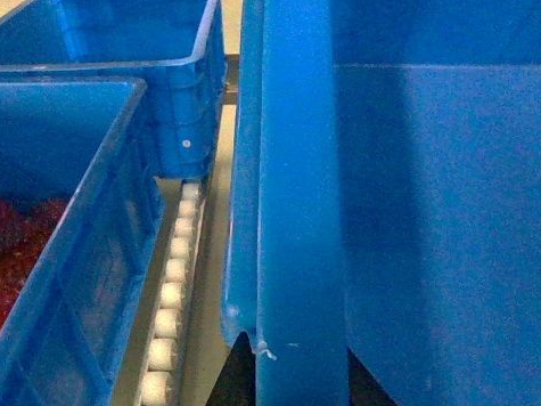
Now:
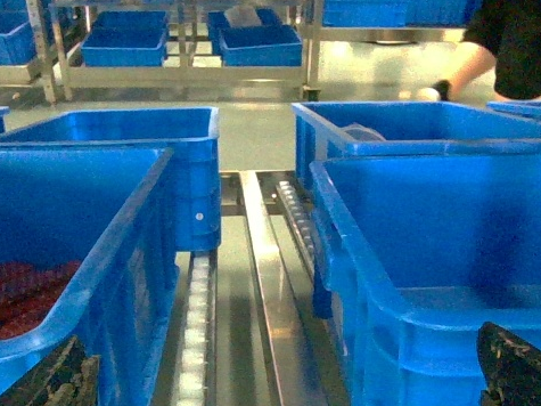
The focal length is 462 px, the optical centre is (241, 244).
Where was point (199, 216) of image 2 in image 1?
[186, 143]
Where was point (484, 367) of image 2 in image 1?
on the gripper
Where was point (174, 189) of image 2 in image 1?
[157, 117]
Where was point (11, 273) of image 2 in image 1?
out of view
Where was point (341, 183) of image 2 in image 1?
hidden
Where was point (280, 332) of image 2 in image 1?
hidden
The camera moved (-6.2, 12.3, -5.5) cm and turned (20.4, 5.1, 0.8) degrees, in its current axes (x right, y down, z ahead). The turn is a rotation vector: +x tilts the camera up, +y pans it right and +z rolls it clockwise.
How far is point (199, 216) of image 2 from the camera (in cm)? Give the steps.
In image 1: (186, 143)
Lens distortion: small
Without the rotation = (186, 143) rotated by (-20.4, -5.1, -0.8) degrees = (144, 310)
Parallax in y = 310 - 216 = 94 px
Pixels from centre = 310 - 244 = 66 px
Depth = (focal length · move down - pixels from centre · move ahead) / parallax = (462 · 12.3 - 66 · (-5.5)) / 94 = (5682.6 - (-363)) / 94 = 6045.6 / 94 = 64.3 cm
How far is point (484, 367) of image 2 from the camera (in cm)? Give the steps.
In image 1: it moves with the camera, so can't triangulate
Estimated depth ≈ 10.0 cm
